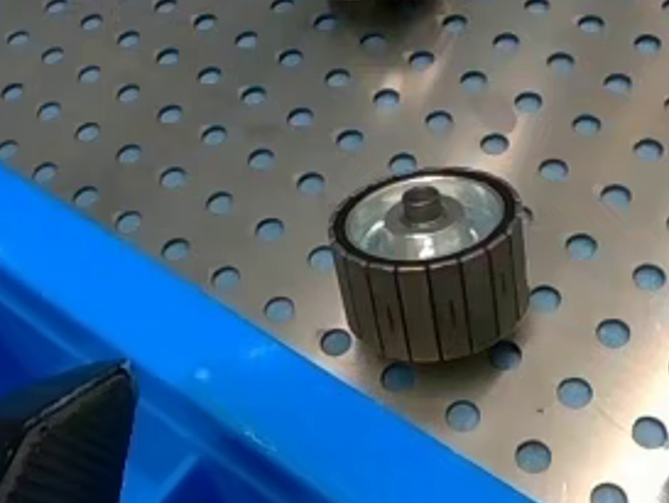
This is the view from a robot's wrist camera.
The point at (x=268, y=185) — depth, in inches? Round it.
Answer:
It's roughly 9 in from the lens.
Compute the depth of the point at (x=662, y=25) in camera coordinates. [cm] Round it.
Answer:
It's about 24 cm away.
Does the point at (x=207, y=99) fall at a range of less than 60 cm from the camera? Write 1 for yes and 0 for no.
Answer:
1
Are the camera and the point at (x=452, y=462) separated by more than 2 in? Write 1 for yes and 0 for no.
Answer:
1
